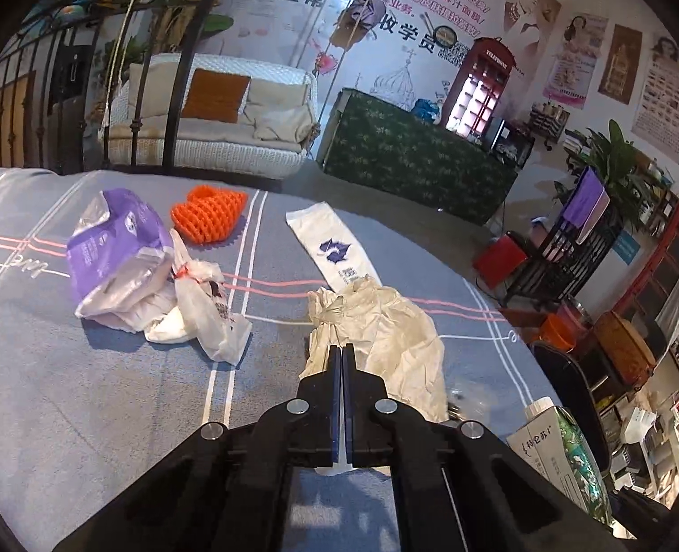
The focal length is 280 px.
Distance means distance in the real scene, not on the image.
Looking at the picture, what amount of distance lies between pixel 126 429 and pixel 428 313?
310mm

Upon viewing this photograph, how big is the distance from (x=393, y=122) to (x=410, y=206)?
74.0 cm

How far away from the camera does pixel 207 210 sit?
0.26 meters

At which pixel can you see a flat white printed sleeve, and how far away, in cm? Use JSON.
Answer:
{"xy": [329, 251], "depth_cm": 29.9}

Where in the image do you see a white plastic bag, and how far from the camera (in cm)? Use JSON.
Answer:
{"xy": [206, 308], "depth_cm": 16.4}

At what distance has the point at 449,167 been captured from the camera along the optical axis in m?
2.26

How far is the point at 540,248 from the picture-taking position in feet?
4.09

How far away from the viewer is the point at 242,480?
0.04 meters

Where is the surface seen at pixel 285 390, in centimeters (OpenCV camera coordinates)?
(-4.0, 8.2, 18.4)

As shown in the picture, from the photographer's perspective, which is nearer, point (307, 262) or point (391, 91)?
point (307, 262)

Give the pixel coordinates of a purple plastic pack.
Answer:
[117, 247]

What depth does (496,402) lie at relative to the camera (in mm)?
231

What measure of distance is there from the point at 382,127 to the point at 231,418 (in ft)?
7.40

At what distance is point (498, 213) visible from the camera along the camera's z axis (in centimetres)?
263.7

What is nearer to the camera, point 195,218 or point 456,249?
point 195,218

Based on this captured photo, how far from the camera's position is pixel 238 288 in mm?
245

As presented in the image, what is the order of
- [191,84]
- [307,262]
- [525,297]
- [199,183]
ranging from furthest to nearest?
[525,297], [191,84], [199,183], [307,262]

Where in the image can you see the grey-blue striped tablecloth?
(94, 407)

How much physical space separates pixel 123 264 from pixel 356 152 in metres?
2.18

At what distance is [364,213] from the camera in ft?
5.84

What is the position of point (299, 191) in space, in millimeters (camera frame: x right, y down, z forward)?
(-263, -554, 1733)

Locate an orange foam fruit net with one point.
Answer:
(208,213)
